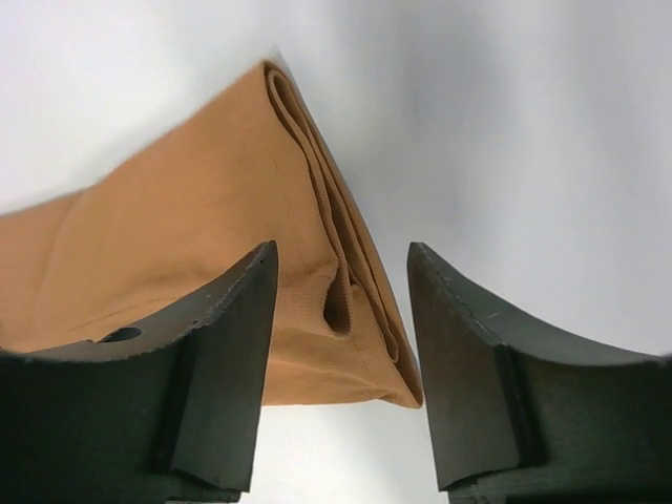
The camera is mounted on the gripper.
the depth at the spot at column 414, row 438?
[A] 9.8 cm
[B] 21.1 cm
[B] 21.1 cm
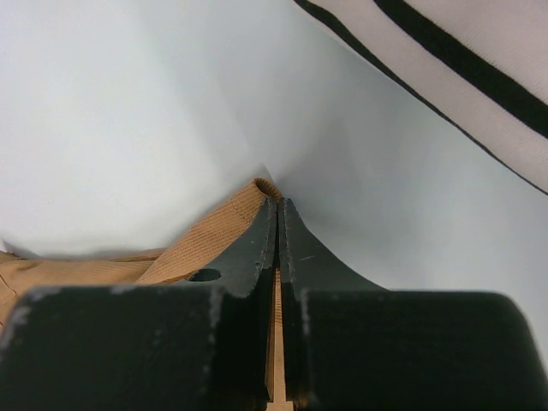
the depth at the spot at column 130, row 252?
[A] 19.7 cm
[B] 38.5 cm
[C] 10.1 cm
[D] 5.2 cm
[A] 19.7 cm
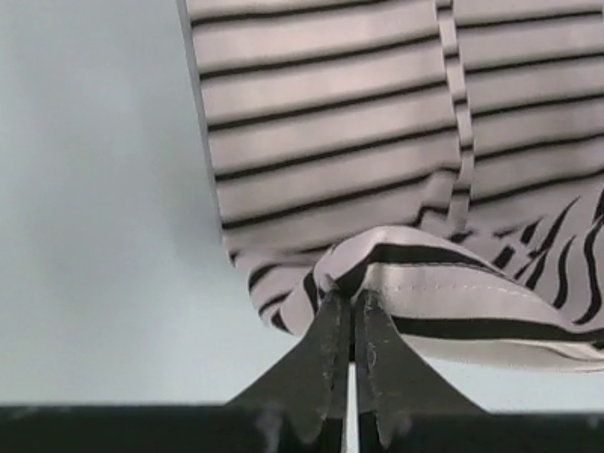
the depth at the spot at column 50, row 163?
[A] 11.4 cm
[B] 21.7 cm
[B] 21.7 cm
